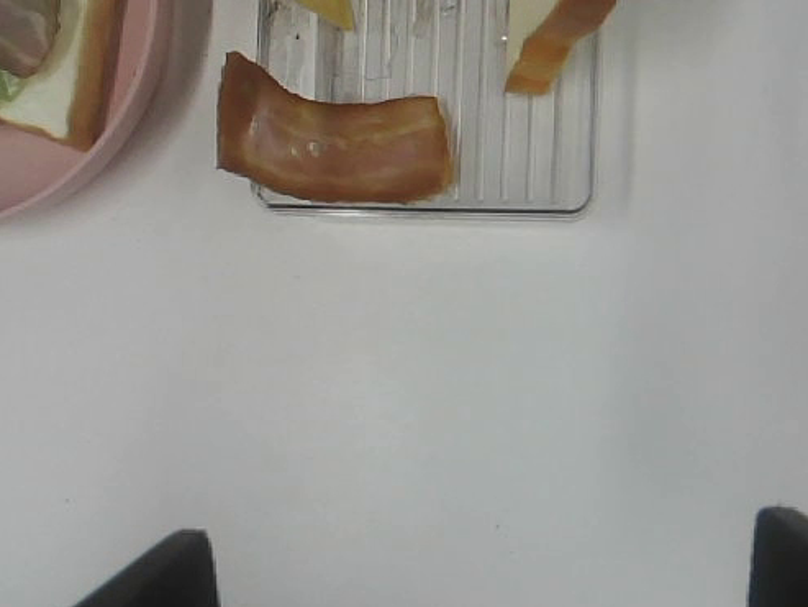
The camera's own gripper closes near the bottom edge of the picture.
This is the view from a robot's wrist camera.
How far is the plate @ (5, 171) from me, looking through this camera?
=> Estimated at 380 mm.
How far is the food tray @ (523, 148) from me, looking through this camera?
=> Estimated at 358 mm.
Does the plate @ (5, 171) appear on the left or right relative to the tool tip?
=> Confirmed: left.
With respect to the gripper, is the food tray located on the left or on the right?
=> Right, that's it.
